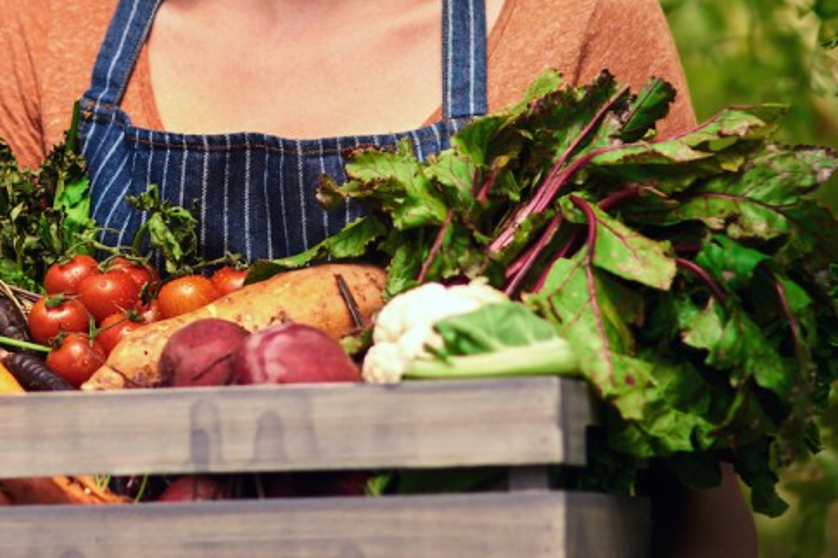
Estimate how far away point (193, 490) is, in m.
1.780
